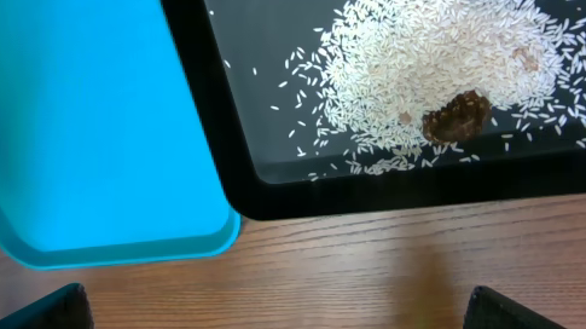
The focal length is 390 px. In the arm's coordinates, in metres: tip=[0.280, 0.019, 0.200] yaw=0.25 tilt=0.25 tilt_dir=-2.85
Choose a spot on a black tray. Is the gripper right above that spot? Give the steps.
Black tray: at (546, 168)
Spot straight below the gripper: (348, 93)
Gap right in the picture ≈ 0.132 m
Gap up in the picture ≈ -0.039 m
Picture right, in the arm's axes = (cos(yaw), sin(yaw)) = (cos(0.25), sin(0.25)) = (0.969, 0.247)
Picture up, in the arm's axes = (-sin(yaw), cos(yaw)) = (-0.247, 0.969)
Move = gap right × picture right + gap up × picture up = 0.132 × (0.969, 0.247) + (-0.039) × (-0.247, 0.969) = (0.138, -0.005) m
Goal = tip + move = (0.280, 0.019) + (0.138, -0.005) = (0.418, 0.014) m
Length of the move = √(0.138² + (-0.005)²) = 0.138 m
Lined up (within 0.02 m)? 0.138 ≥ 0.02, so no
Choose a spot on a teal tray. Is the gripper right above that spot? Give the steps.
Teal tray: at (39, 74)
Spot straight below the gripper: (348, 93)
Gap right in the picture ≈ -0.266 m
Gap up in the picture ≈ -0.002 m
Picture right, in the arm's axes = (cos(yaw), sin(yaw)) = (cos(0.25), sin(0.25)) = (0.969, 0.247)
Picture up, in the arm's axes = (-sin(yaw), cos(yaw)) = (-0.247, 0.969)
Move = gap right × picture right + gap up × picture up = -0.266 × (0.969, 0.247) + (-0.002) × (-0.247, 0.969) = (-0.257, -0.068) m
Goal = tip + move = (0.280, 0.019) + (-0.257, -0.068) = (0.023, -0.049) m
Length of the move = √((-0.257)² + (-0.068)²) = 0.266 m
Lined up (within 0.02 m)? 0.266 ≥ 0.02, so no
